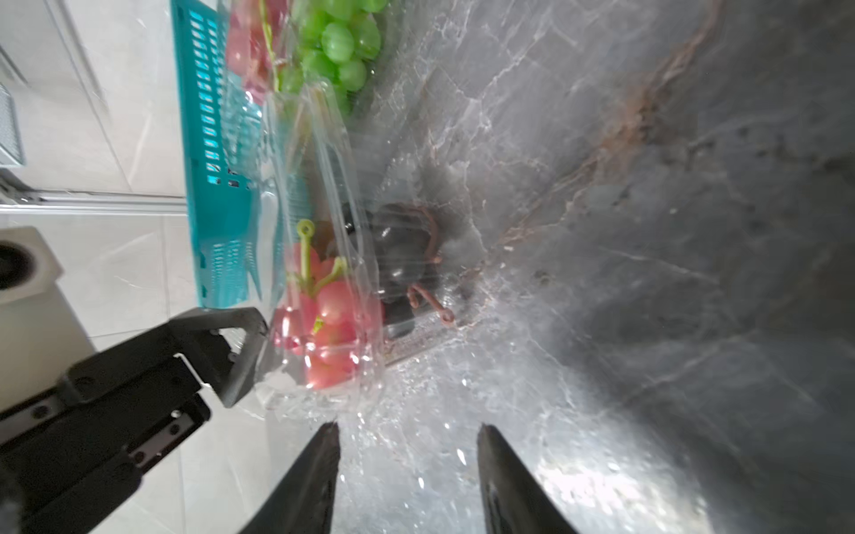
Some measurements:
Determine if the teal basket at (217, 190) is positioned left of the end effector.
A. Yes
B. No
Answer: A.
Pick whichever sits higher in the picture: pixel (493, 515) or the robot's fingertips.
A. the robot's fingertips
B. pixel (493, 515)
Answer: A.
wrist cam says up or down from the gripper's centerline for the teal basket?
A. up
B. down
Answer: A.
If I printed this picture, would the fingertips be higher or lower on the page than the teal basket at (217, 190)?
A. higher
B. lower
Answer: B.
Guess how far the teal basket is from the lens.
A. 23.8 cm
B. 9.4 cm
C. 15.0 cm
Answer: A.
